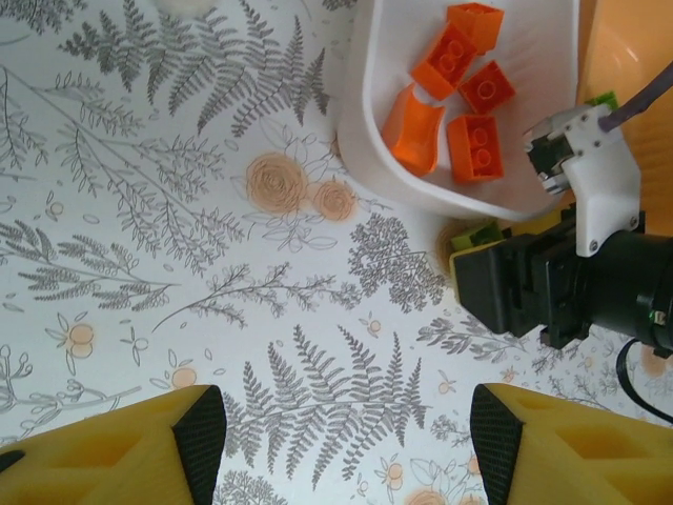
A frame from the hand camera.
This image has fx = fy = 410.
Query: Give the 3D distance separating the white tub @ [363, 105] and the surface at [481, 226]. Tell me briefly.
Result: ~13.9 cm
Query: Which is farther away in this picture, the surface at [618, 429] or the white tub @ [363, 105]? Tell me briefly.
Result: The white tub @ [363, 105] is the more distant one.
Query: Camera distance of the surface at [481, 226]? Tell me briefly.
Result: 30.5 cm from the camera.
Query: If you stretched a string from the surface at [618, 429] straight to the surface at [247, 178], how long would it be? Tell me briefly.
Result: About 23.0 cm apart.
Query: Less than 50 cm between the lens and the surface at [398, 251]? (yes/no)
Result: yes
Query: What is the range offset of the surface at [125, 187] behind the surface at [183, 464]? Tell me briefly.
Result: 15.6 cm behind.
